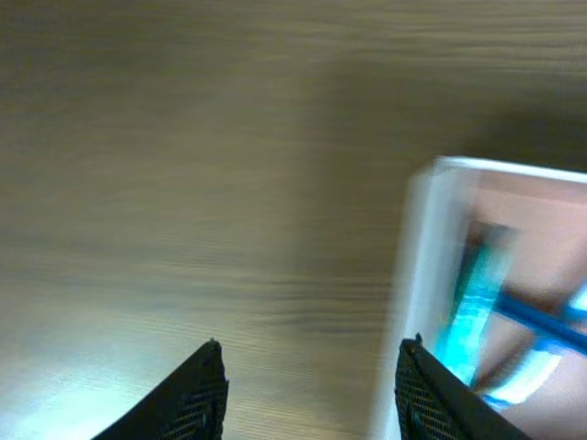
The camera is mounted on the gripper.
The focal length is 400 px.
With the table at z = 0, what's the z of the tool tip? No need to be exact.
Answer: To bring its tips level with the table, the hand must descend 154 mm.
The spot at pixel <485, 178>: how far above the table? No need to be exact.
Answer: The spot at pixel <485, 178> is 0 mm above the table.
